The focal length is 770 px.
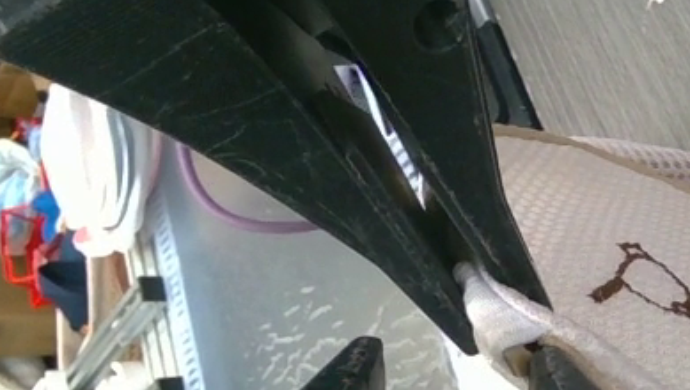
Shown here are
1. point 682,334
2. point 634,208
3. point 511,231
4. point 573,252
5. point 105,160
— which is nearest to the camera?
point 511,231

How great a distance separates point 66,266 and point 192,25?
140.2 centimetres

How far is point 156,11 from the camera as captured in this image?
94mm

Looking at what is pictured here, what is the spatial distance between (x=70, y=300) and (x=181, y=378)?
0.652 meters

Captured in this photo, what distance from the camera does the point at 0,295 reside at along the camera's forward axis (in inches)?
131.18

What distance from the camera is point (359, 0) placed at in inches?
4.15

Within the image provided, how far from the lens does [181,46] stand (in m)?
0.100

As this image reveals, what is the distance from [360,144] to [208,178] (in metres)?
0.688

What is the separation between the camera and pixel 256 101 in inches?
4.46

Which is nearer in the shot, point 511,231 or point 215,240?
point 511,231

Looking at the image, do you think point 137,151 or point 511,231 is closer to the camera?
point 511,231

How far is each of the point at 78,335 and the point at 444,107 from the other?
1.465 meters

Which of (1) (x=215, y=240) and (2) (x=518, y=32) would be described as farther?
(1) (x=215, y=240)

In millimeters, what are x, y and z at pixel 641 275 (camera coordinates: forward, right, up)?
(183, 74, -20)

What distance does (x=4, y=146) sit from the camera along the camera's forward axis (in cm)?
334.3

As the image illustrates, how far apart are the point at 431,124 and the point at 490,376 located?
60 millimetres

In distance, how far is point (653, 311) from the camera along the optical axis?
0.564ft

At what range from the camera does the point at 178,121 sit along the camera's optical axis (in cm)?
11.2

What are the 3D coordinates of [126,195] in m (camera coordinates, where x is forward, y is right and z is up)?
(0.847, -0.221, -0.004)

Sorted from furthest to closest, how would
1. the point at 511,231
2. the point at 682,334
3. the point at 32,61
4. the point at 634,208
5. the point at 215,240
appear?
the point at 215,240
the point at 634,208
the point at 682,334
the point at 511,231
the point at 32,61

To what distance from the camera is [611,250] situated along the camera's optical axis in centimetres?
19.1

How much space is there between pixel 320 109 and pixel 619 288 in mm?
96

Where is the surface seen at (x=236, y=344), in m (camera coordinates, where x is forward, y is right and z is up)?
(0.733, -0.098, -0.141)
